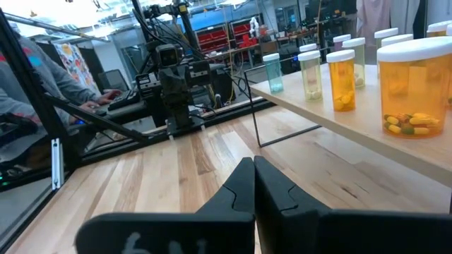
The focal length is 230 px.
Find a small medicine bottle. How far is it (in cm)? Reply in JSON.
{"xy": [341, 58], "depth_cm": 23.3}
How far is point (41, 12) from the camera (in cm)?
334.7
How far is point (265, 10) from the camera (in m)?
3.567
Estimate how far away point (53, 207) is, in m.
0.493
